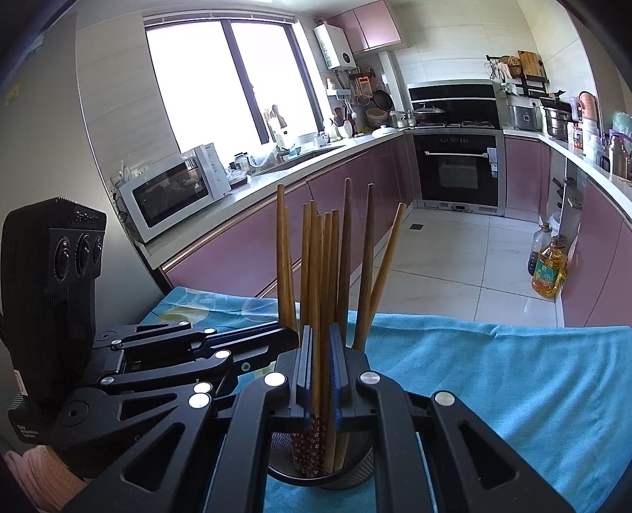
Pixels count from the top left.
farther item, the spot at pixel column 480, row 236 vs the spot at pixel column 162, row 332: the spot at pixel column 480, row 236
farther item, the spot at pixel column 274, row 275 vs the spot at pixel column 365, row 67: the spot at pixel column 365, row 67
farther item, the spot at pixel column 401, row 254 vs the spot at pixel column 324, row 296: the spot at pixel column 401, row 254
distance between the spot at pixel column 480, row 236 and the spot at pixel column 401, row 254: 2 ft
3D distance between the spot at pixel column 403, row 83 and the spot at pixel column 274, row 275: 8 ft
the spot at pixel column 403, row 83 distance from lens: 6 ft
